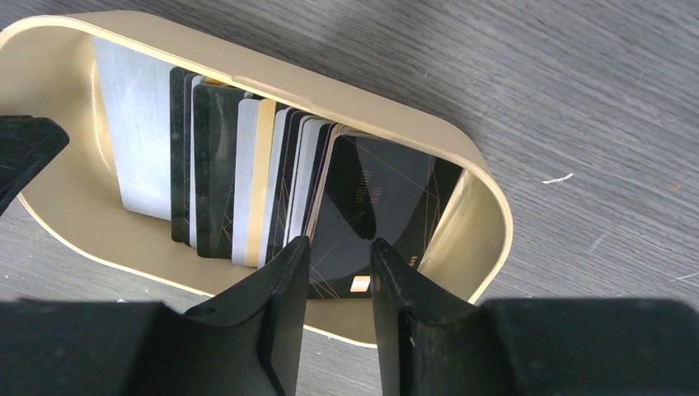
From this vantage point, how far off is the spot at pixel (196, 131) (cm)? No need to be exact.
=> 14 centimeters.
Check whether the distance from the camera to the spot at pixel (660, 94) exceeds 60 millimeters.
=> Yes.
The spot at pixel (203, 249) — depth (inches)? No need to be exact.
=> 7 inches.
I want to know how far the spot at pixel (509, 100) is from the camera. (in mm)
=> 140 millimeters.
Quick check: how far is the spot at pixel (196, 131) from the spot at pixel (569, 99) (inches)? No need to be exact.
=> 6 inches.
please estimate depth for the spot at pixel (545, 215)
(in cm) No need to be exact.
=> 17 centimeters.
